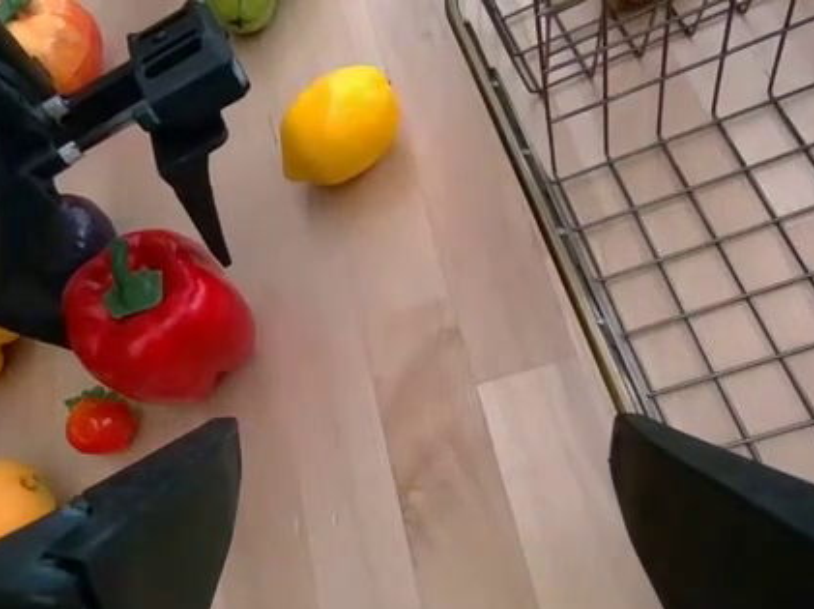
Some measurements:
Suppose the red tomato at (99, 416) gets nudged to the left in the picture; would it end up more centred?
Answer: no
To nest the red pepper at (155, 310) onto the lemon at (341, 122), which horizontal direction must the red pepper at (155, 310) move as the camera sees it: right or left?
Answer: right
A vertical partition drawn in the image halfway between the red pepper at (155, 310) and the lemon at (341, 122) splits the picture in two. Which part holds the lemon at (341, 122): left or right?
Answer: right
Imagine arms parked at each side of the frame. Which arm, right or left, would need to stretch less to reach the red tomato at (99, 416)?
Answer: left
Treated as a south-up map, would the lemon at (341, 122) lie to the north of the red pepper at (155, 310)?
Answer: no
